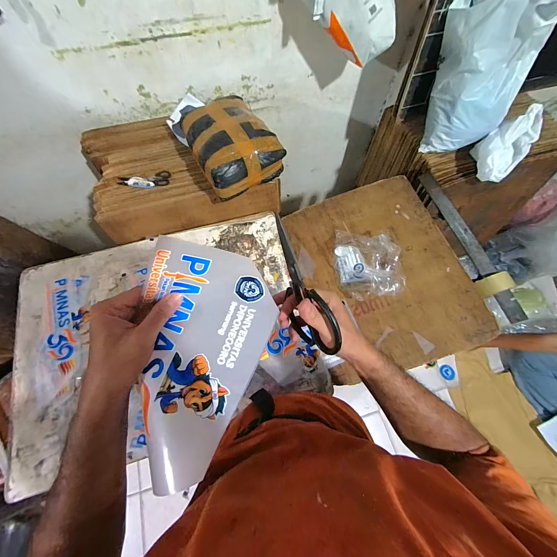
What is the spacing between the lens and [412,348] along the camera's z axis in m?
0.683

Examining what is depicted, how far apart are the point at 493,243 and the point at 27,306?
204.7 centimetres

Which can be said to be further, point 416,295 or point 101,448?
point 416,295

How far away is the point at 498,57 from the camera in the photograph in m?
0.728

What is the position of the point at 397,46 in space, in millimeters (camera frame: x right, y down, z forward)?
(477, -932, 1034)

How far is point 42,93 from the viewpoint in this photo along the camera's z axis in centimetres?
84.5

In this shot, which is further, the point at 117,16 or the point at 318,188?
the point at 318,188

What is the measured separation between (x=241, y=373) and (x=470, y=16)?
3.444 feet

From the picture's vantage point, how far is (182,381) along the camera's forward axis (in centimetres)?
28.5

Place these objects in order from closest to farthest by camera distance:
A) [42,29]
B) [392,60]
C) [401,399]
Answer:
[401,399], [42,29], [392,60]

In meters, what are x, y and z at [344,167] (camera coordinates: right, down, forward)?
(0.396, -0.668, 1.543)

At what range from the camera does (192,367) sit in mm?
290

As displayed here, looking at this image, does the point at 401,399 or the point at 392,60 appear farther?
the point at 392,60

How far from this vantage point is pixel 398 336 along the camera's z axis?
700 millimetres

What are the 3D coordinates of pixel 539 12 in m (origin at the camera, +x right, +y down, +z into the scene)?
(0.651, -0.664, 0.643)

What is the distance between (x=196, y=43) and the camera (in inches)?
33.08

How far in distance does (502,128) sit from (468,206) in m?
0.280

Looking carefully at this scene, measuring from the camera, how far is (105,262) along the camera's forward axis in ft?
2.601

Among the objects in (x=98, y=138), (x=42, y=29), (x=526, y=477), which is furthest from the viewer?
(x=526, y=477)

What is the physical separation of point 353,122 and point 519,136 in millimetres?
735

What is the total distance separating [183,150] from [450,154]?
0.946m

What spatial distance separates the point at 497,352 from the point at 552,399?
0.921 ft

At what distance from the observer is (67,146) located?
1.016m
